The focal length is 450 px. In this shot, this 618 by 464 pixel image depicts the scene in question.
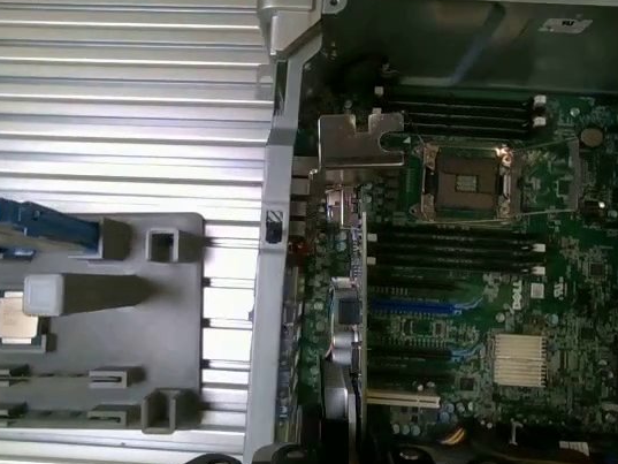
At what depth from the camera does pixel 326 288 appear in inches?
16.39

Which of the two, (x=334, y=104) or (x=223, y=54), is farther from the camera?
(x=223, y=54)

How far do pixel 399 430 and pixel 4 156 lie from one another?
478 millimetres

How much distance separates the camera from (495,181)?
41.9 cm

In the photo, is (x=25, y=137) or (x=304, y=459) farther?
(x=25, y=137)

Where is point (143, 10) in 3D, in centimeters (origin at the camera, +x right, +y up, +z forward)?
(-17.4, 23.2, 47.7)

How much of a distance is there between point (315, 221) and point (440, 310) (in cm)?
13.8

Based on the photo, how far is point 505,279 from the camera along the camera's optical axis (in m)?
0.411

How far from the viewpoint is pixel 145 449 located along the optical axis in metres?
0.426

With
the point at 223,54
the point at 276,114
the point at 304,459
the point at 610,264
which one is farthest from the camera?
the point at 223,54

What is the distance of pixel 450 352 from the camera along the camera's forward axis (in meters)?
0.403

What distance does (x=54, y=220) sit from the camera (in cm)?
34.4

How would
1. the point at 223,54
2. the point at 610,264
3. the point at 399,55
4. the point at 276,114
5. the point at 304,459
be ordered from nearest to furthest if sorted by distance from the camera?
1. the point at 304,459
2. the point at 276,114
3. the point at 399,55
4. the point at 610,264
5. the point at 223,54

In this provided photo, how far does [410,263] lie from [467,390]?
12.5cm

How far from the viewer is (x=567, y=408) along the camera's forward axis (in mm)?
398

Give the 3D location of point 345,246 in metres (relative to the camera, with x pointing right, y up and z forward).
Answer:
(0.033, -0.014, 0.412)

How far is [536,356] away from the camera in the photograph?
15.54 inches

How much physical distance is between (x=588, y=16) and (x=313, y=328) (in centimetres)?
31.7

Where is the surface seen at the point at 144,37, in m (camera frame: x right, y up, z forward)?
(-0.171, 0.202, 0.473)

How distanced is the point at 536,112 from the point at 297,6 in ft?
0.830

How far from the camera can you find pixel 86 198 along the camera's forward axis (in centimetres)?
45.8

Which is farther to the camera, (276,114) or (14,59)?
(14,59)

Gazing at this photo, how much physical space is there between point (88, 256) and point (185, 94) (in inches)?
7.36
